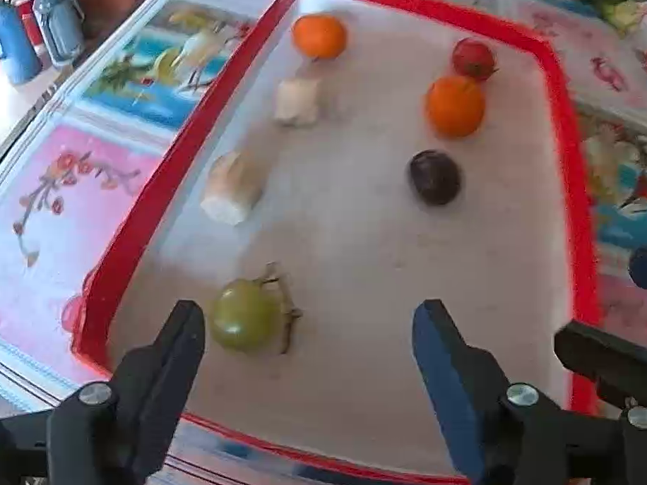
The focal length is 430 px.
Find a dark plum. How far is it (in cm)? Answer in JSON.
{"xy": [434, 176], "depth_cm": 20.0}
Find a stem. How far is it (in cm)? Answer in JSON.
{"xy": [291, 315], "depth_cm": 17.7}
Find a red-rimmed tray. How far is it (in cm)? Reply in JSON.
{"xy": [566, 106], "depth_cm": 22.9}
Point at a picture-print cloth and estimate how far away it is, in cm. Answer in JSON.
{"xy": [44, 190], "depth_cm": 20.4}
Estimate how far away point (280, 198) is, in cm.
21.1
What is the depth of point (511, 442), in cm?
6.4
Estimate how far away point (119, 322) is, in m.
0.167
